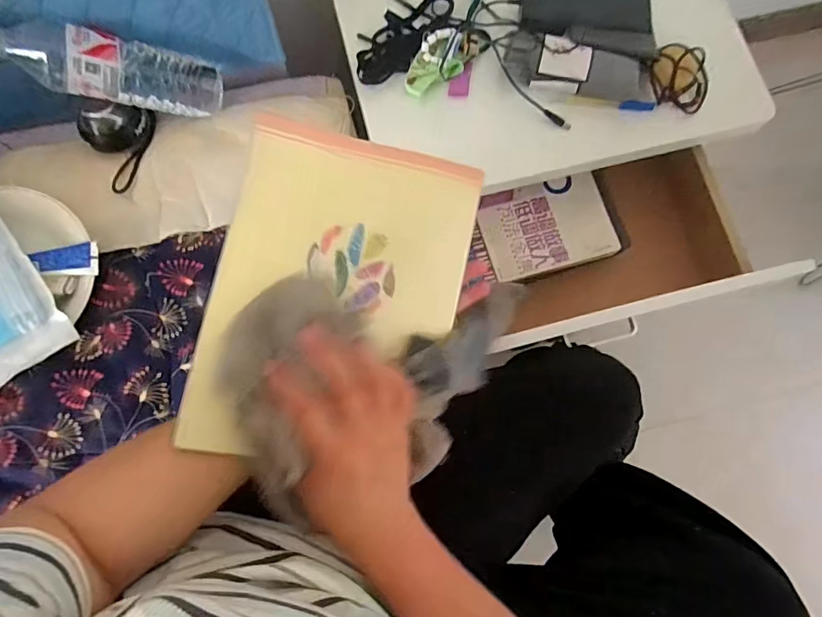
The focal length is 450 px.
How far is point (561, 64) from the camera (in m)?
0.492
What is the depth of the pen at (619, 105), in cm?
51.4
